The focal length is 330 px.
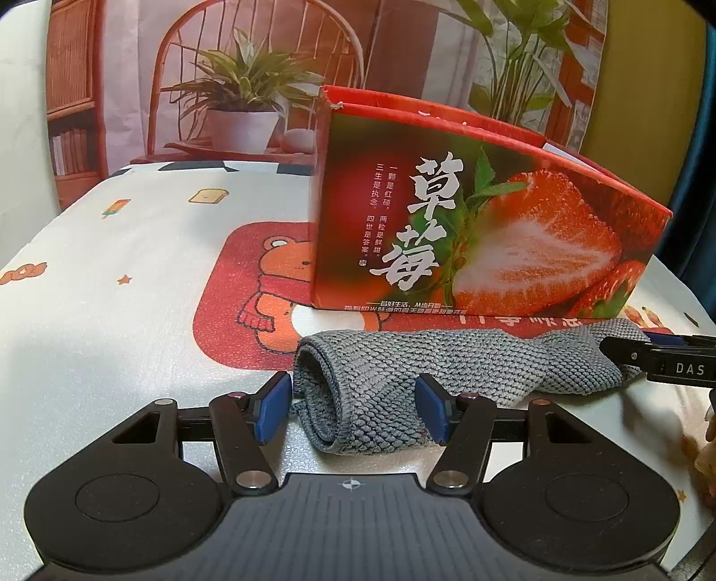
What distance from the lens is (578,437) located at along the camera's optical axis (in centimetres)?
6.8

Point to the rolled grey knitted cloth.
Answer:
(452,371)

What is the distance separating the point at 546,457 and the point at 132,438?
0.346 ft

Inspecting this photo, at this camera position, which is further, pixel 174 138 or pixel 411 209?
pixel 174 138

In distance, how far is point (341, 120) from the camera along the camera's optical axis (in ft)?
0.47

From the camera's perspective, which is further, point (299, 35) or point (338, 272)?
point (299, 35)

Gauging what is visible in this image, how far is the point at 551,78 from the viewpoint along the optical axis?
0.49 metres

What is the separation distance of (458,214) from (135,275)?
235mm

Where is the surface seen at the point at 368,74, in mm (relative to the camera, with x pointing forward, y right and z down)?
(505, 30, -412)

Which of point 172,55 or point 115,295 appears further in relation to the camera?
point 172,55

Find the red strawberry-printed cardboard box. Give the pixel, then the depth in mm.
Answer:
[483, 223], 185 mm

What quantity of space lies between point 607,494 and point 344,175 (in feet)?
0.55

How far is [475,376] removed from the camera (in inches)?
6.14

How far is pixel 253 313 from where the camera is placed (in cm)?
21.1

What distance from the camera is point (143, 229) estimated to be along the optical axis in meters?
0.28

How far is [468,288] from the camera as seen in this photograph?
8.58 inches

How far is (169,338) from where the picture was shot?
18.2 cm

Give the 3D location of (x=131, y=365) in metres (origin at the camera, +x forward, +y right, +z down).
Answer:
(0.160, -0.127, 0.037)

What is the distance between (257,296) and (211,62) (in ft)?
1.74
